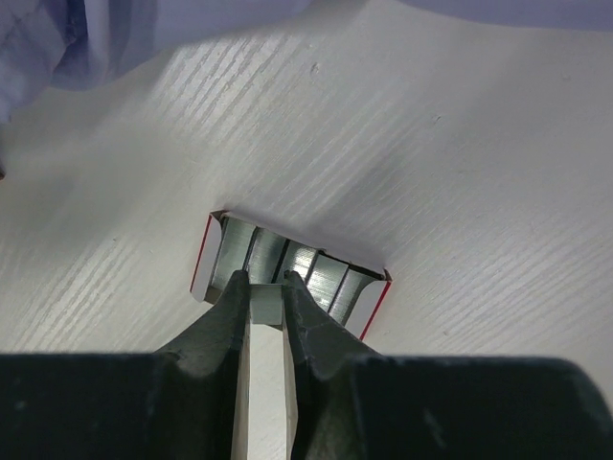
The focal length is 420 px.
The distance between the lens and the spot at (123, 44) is 4.7 inches.
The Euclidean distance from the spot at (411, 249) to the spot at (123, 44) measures 4.8 inches.
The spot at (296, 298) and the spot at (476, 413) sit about 3.2 inches from each other.
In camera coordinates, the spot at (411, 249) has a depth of 6.4 inches.
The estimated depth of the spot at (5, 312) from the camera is 8.0 inches.
